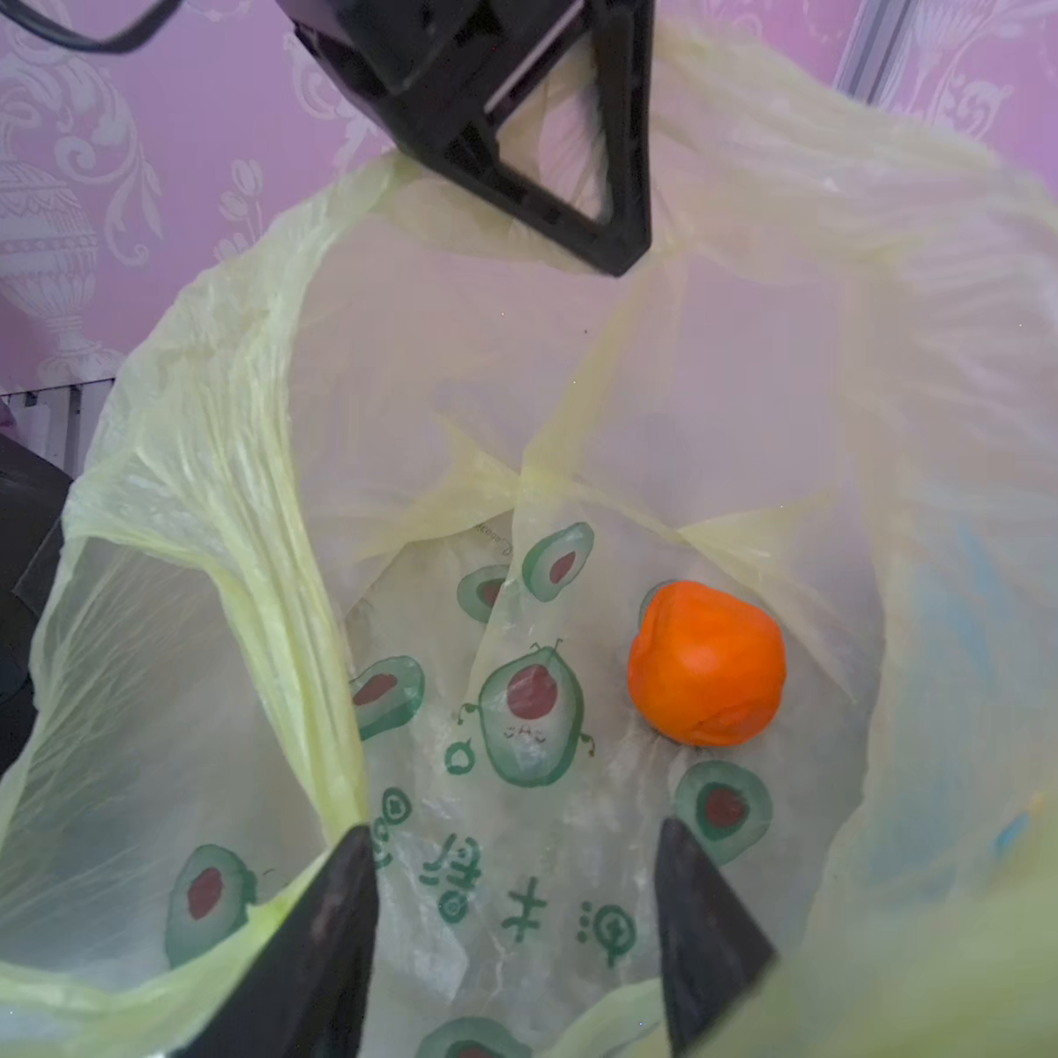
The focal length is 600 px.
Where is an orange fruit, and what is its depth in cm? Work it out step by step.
Pixel: (704, 681)
Opposite edges: (681, 741), (734, 597)
Span in pixels = sqrt((734 - 681)**2 + (741 - 597)**2) = 153 px
Physical span ~ 6.7 cm
Depth = focal length * physical span / span in pixels = 600 * 6.7 / 153 = 26.3 cm
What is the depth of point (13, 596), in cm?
18.9
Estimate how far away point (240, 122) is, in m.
0.433
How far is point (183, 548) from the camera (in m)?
0.132
